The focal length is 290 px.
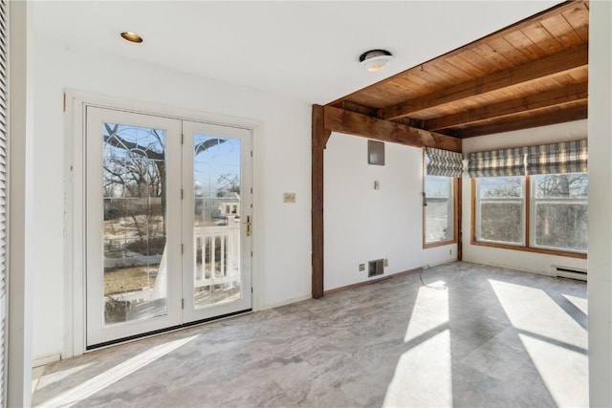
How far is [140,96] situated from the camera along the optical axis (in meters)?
2.61

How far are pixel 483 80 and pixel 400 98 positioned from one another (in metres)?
1.02

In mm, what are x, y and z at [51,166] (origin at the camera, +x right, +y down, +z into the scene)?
(-1970, -288, 2262)

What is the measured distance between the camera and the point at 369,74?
111 inches

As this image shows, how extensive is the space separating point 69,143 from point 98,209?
22.2 inches

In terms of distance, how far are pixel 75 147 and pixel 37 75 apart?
22.2 inches

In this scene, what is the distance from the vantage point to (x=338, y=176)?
4.07 metres

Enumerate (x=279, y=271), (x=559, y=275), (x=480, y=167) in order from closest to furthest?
(x=279, y=271) → (x=559, y=275) → (x=480, y=167)

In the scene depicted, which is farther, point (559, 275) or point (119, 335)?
point (559, 275)

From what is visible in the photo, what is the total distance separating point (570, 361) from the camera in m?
2.25

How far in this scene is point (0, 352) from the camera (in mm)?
916

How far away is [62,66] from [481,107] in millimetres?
5034

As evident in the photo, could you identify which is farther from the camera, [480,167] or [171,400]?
[480,167]

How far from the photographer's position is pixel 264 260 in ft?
11.0

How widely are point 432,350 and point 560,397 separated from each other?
32.0 inches

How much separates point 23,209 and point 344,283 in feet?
11.8

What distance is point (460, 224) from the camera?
5934 millimetres

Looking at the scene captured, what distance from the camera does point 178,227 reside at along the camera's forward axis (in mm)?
2809

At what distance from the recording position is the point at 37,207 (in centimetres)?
221

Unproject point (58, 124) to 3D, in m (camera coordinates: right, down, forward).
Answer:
(-1.94, -0.62, 2.29)

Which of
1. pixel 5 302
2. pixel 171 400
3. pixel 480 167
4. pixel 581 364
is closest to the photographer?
pixel 5 302

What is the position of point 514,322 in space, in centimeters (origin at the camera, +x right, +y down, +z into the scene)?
(212, 120, 296)

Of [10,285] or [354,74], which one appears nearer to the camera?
[10,285]
